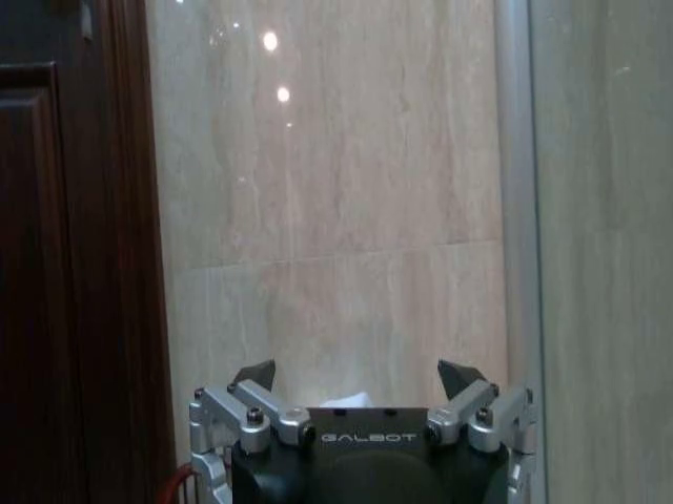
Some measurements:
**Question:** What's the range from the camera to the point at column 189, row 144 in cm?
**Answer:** roughly 47.4 cm

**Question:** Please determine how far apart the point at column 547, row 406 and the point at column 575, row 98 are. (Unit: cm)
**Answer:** roughly 36.0 cm

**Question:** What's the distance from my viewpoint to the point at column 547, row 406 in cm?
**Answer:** roughly 51.7 cm

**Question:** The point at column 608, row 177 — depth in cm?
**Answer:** roughly 53.4 cm

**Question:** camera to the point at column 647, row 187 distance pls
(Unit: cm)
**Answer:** roughly 53.8 cm

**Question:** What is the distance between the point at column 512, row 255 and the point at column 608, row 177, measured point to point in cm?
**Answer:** roughly 19.6 cm

